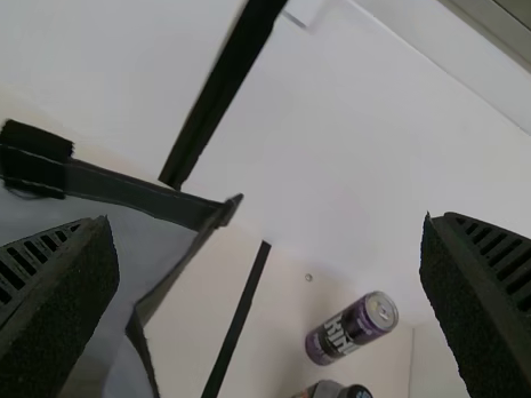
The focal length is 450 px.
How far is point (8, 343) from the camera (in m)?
0.071
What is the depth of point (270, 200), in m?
0.684
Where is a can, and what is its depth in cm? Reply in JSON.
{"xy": [351, 329], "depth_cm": 59.7}
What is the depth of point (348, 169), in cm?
61.5
